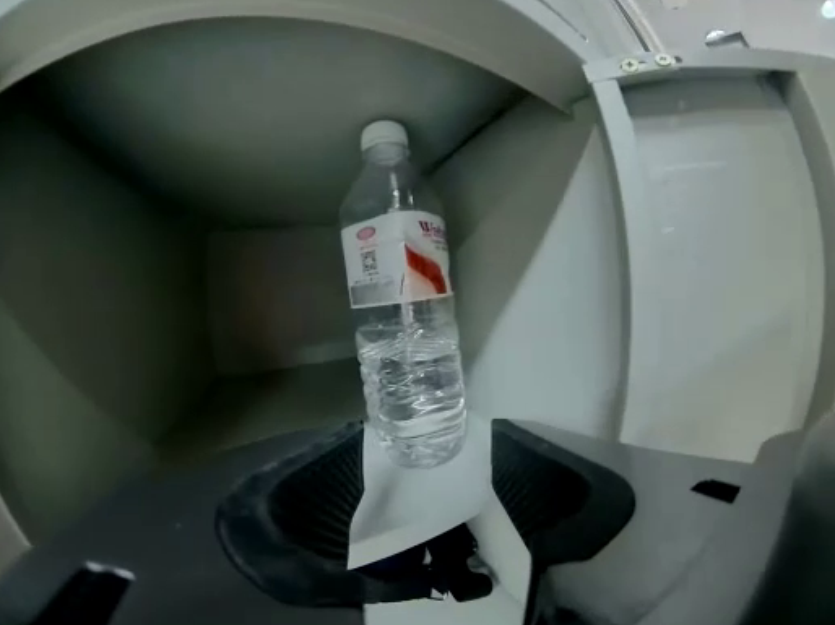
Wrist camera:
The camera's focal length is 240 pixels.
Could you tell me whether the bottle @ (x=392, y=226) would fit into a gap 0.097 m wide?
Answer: Yes
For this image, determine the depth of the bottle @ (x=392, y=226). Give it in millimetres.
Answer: About 130 mm
